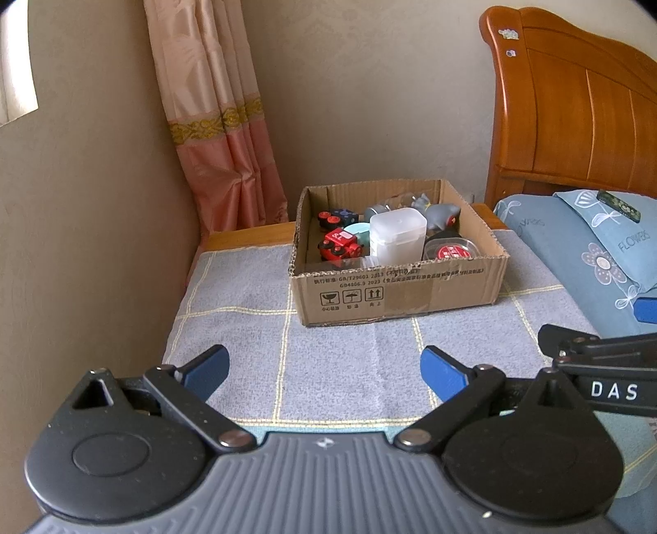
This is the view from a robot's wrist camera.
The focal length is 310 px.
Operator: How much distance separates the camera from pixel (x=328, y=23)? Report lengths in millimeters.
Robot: About 690 millimeters
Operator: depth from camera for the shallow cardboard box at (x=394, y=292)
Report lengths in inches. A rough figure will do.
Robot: About 13 inches
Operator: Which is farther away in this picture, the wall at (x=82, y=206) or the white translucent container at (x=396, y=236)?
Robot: The wall
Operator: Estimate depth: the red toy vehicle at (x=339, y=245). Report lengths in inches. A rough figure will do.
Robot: About 16 inches
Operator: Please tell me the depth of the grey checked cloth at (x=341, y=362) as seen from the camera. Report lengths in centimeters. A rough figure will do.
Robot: About 32 centimeters
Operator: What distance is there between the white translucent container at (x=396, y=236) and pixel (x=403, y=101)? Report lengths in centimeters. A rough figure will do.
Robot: About 73 centimeters
